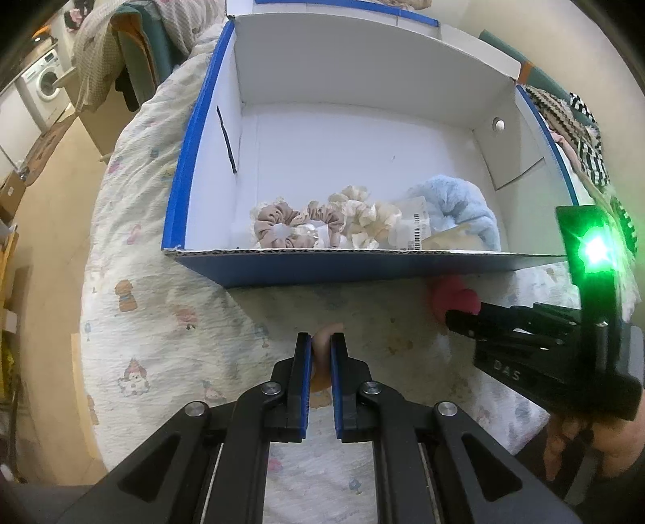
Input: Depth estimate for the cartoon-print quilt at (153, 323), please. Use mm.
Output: 167 mm or so.
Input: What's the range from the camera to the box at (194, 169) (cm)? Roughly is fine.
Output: Close to 10 cm.
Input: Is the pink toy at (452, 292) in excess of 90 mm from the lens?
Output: yes
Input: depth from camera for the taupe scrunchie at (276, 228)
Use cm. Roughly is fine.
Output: That's 18 cm.
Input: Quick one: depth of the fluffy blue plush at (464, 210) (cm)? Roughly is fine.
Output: Its depth is about 19 cm.
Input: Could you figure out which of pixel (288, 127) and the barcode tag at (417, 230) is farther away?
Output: Farther: pixel (288, 127)
